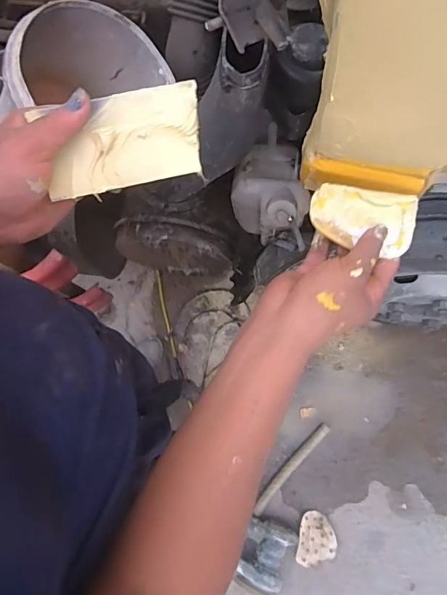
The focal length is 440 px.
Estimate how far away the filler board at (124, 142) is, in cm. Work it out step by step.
Endpoints: (55, 161), (198, 130)
Physical size ≈ 12.3 cm
Size in pixels = sqrt((198 - 55)^2 + (161 - 130)^2) = 146 px
Distance from the camera = focal length * physical size / size in pixels = 440 * 12.3 / 146 = 37.1 cm
